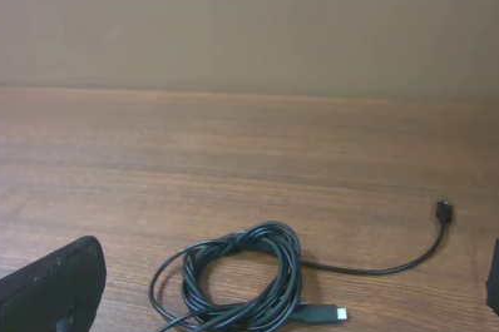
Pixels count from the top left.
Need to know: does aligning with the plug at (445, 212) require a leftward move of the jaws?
no
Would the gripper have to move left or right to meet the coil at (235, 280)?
left
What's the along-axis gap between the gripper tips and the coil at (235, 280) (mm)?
164 mm
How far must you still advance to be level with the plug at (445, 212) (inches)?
9.2 in
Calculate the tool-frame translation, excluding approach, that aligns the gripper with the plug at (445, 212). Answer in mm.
right by 131 mm, down by 172 mm
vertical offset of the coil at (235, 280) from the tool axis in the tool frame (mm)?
down by 185 mm
